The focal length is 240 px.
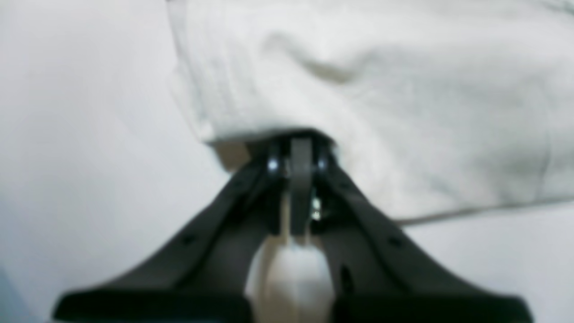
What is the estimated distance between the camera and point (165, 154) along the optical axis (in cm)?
11.5

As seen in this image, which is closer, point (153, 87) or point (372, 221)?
point (372, 221)

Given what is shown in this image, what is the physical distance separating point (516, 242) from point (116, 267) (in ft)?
0.64

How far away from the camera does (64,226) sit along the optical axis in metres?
0.12

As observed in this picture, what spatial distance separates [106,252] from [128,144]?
0.06 metres

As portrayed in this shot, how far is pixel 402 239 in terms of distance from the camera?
0.215ft

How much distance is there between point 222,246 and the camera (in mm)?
67

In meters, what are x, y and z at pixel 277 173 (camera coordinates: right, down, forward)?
(-0.006, 0.004, 0.097)

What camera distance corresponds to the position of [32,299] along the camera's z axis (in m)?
0.13

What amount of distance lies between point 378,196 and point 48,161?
6.44 inches

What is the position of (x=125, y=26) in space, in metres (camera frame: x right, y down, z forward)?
(-0.078, -0.064, 0.113)

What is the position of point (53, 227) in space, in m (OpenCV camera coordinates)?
(-0.122, 0.033, 0.122)

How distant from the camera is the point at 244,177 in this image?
9.2cm

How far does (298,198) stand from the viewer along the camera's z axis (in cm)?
9.8

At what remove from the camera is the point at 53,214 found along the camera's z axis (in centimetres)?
12.2

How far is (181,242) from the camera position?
0.203 feet

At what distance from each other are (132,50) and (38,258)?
0.390ft

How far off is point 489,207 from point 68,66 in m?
0.21

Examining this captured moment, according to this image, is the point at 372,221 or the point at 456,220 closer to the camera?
the point at 372,221

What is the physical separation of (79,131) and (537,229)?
0.731 ft

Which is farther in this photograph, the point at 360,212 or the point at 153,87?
the point at 153,87
